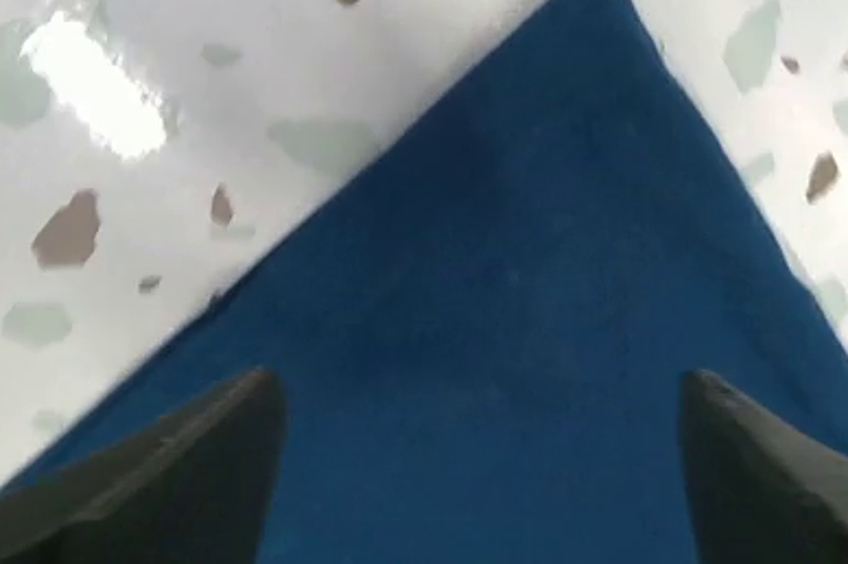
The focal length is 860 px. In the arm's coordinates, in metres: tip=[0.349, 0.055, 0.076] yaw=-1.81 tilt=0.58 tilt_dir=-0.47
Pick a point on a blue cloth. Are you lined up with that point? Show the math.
Blue cloth: pixel (481, 322)
Where the gripper would land: (447, 274)
Offset right in the picture ≈ 0.009 m
Offset up in the picture ≈ -0.013 m
Picture right, in the arm's axes = (cos(yaw), sin(yaw)) = (cos(-1.81), sin(-1.81)) = (-0.237, -0.972)
Picture up, in the arm's axes = (-sin(yaw), cos(yaw)) = (0.972, -0.237)
Move = offset right · picture right + offset up · picture up = 0.009 · (-0.237, -0.972) + (-0.013) · (0.972, -0.237) = (-0.015, -0.006) m
New position = tip + move = (0.349, 0.055) + (-0.015, -0.006) = (0.334, 0.049) m
Length of the move = √((-0.015)² + (-0.006)²) = 0.016 m
Lined up (within 0.02 m)? 0.016 < 0.02, so yes
